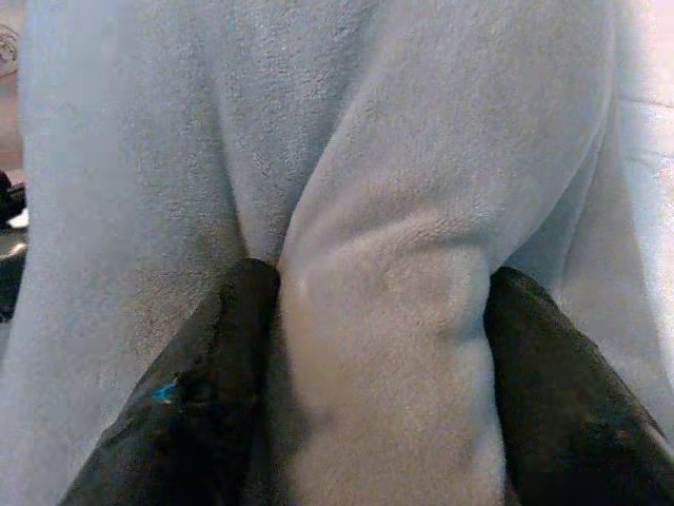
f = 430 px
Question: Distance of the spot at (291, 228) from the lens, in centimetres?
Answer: 9.3 centimetres

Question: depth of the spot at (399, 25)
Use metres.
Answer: 0.080 metres

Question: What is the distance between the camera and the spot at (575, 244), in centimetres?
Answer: 11.4 centimetres

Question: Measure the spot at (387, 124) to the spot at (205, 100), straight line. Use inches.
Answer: 1.7 inches

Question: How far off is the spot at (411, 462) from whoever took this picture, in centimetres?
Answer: 6.7 centimetres

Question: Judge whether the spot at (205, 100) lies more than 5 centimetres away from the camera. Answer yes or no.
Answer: yes

